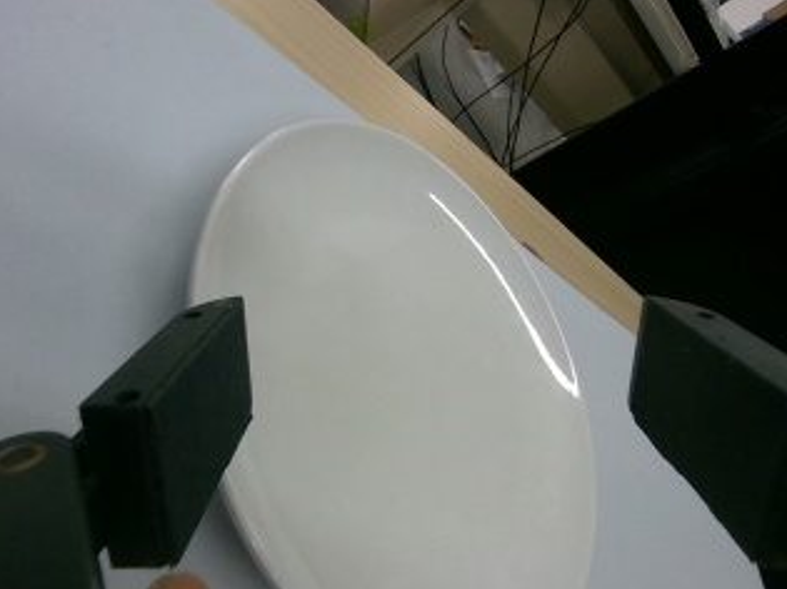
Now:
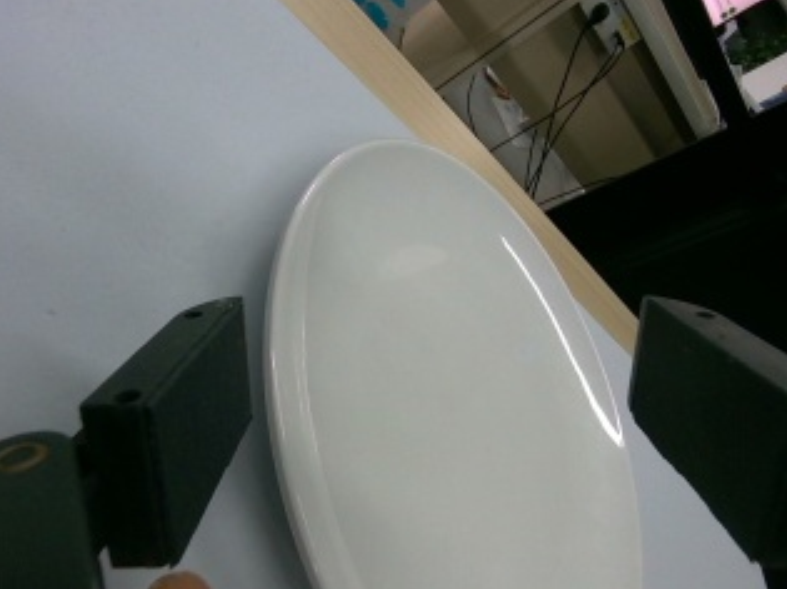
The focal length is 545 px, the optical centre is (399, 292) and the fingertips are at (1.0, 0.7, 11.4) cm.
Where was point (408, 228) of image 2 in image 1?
[348, 204]
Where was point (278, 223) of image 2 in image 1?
[200, 213]
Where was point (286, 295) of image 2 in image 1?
[205, 288]
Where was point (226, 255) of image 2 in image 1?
[149, 251]
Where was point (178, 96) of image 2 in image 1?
[94, 96]
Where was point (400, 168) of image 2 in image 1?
[334, 146]
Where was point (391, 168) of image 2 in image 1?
[323, 147]
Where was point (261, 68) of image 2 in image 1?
[182, 60]
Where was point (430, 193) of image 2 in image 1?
[369, 167]
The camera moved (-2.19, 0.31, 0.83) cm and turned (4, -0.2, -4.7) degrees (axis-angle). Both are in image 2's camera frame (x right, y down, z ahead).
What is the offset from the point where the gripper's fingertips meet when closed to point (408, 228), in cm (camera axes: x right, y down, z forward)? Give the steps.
Match in image 1: (348, 204)
Lens distortion: small
Without the rotation = (348, 204) rotated by (-4, 0.2, 4.7) degrees = (356, 239)
Disparity in x = 356 - 408 = -52 px
Pixels from centre = 356 - 399 = -43 px
Depth = (focal length · move right - pixels from centre · move ahead) / disparity = (545 · (-2.19) - (-43) · 0.83) / (-52) = (-1193.55 - (-35.69)) / (-52) = -1157.86 / (-52) = 22.3 cm
Right of the camera = (x - centre x) · depth / focal length = (408 - 399) · 22.3 / 545 = 0.4 cm
Down from the camera = (y - centre y) · depth / focal length = (228 - 292) · 22.3 / 545 = -2.6 cm
Offset = (right, down, depth) - fingertips = (0.4, -2.6, 22.3) - (1.0, 0.7, 11.4) = (-0.6, -3.3, 10.9) cm
Between the fingers? no
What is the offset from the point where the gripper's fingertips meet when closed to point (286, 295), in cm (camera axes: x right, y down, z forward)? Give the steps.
Match in image 1: (205, 288)
Lens distortion: small
Without the rotation = (205, 288) rotated by (-4, 0.2, 4.7) degrees = (206, 310)
Disparity in x = 206 - 286 = -80 px
Pixels from centre = 206 - 399 = -193 px
Depth = (focal length · move right - pixels from centre · move ahead) / disparity = (545 · (-2.19) - (-193) · 0.83) / (-80) = (-1193.55 - (-160.19)) / (-80) = -1033.36 / (-80) = 12.9 cm
Right of the camera = (x - centre x) · depth / focal length = (286 - 399) · 12.9 / 545 = -2.7 cm
Down from the camera = (y - centre y) · depth / focal length = (295 - 292) · 12.9 / 545 = 0.1 cm
Offset = (right, down, depth) - fingertips = (-2.7, 0.1, 12.9) - (1.0, 0.7, 11.4) = (-3.7, -0.6, 1.5) cm
Between the fingers? no
